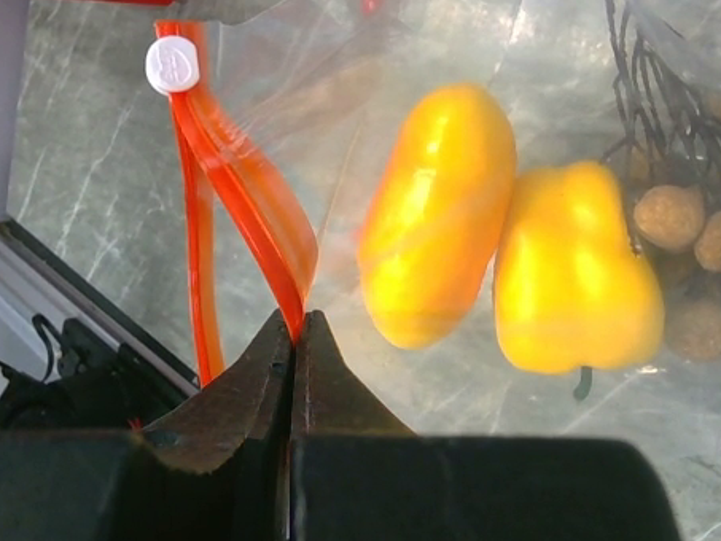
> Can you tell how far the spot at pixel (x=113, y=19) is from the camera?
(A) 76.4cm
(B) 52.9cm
(B)
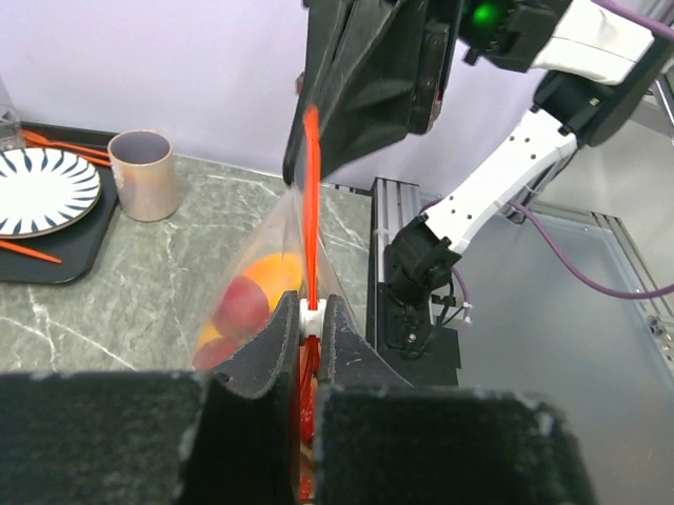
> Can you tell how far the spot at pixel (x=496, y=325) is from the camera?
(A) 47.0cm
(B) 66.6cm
(B)
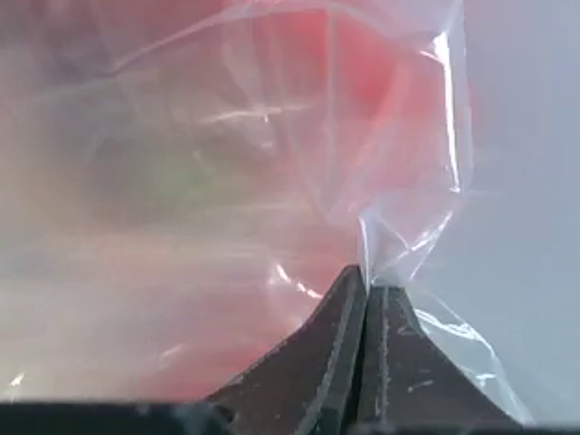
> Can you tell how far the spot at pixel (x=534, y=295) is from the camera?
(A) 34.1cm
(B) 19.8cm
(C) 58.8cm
(A)
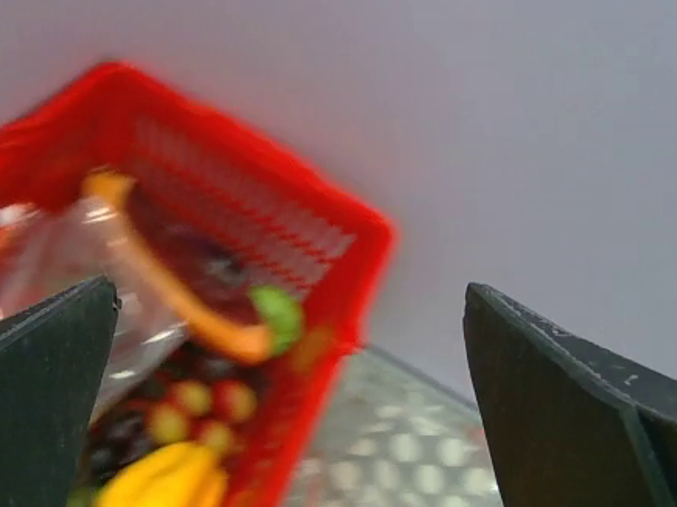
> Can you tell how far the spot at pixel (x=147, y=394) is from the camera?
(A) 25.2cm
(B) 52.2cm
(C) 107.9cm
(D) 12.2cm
(B)
